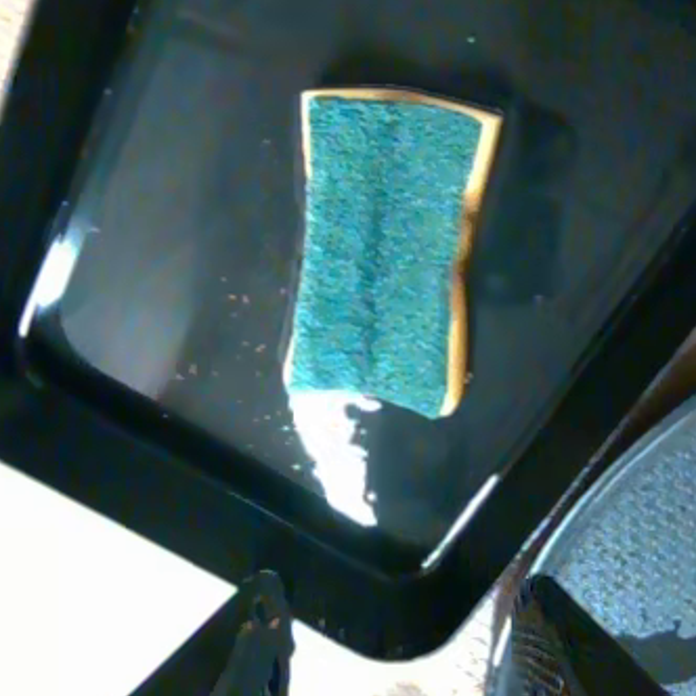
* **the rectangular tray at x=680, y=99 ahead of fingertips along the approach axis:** 13.7 centimetres
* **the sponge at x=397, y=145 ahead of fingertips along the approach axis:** 12.4 centimetres
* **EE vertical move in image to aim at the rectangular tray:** Up
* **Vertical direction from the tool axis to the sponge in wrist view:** Up
